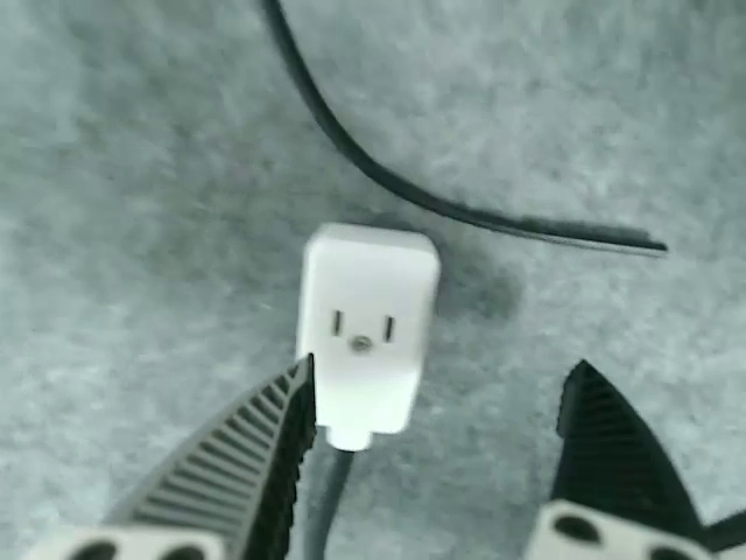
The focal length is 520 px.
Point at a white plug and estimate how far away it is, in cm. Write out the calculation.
Pixel: (368, 286)
Edge pixels: (298, 331), (425, 347)
Size in pixels = sqrt((425 - 298)^2 + (347 - 331)^2) = 128 px
Actual size ≈ 3.2 cm
Distance from the camera = focal length * actual size / size in pixels = 520 * 3.2 / 128 = 13.0 cm
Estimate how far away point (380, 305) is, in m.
0.13
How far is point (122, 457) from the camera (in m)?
0.16
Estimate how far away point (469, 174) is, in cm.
13.1
